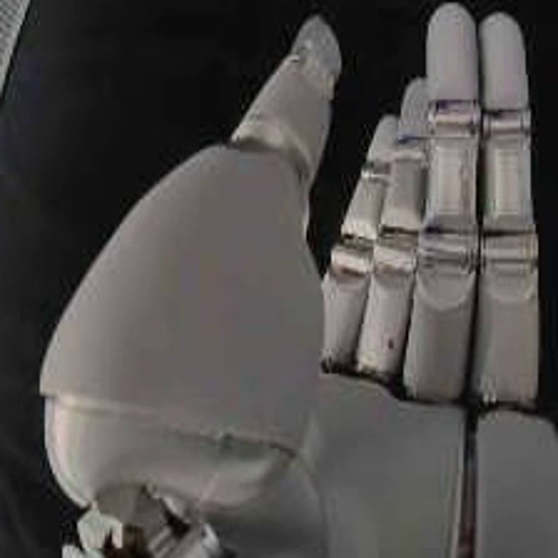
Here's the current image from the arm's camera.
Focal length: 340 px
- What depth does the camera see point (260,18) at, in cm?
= 70.9
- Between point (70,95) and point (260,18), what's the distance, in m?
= 0.670
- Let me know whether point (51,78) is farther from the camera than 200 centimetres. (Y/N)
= N
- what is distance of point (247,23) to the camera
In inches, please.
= 28.3
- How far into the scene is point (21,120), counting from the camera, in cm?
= 99.0
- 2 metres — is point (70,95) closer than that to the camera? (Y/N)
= Y
